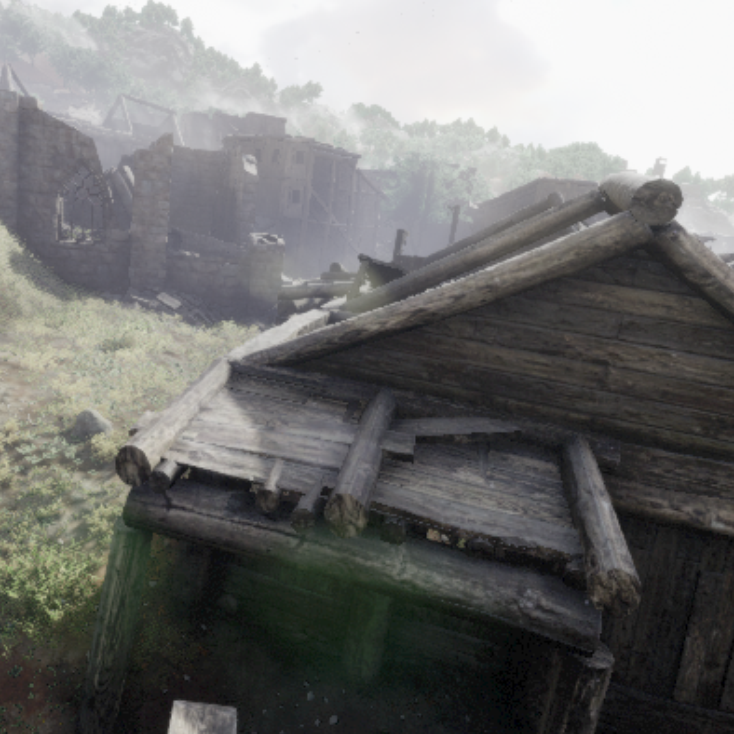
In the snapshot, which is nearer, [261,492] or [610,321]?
[261,492]

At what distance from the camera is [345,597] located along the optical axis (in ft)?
26.3

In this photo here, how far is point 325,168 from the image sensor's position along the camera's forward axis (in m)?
47.6

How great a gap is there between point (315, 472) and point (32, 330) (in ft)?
41.5

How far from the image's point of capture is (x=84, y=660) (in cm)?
736

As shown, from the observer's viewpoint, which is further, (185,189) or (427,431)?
(185,189)

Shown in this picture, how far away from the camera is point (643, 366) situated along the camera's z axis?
6980mm

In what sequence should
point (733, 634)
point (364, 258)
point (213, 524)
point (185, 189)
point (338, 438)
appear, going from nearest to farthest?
point (213, 524), point (338, 438), point (733, 634), point (364, 258), point (185, 189)

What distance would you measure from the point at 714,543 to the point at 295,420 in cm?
487

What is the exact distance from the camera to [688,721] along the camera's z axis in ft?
24.8

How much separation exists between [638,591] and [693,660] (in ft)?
10.1

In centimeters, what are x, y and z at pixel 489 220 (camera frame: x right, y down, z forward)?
(1141, -1419, 5886)

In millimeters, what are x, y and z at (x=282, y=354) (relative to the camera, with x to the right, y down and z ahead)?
(-1137, -169, 7706)

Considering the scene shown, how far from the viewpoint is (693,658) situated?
7.38 metres

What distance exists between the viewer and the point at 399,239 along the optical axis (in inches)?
999

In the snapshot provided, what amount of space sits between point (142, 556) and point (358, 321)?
3.64m

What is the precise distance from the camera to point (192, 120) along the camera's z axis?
66312mm

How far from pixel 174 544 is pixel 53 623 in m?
2.13

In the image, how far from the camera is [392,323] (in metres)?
7.23

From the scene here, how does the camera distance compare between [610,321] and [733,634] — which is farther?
[733,634]

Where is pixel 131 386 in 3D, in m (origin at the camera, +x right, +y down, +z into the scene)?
(-5.82, 0.47, 14.05)

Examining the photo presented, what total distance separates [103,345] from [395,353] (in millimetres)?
11861

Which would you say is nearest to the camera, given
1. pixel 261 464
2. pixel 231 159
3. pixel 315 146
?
pixel 261 464
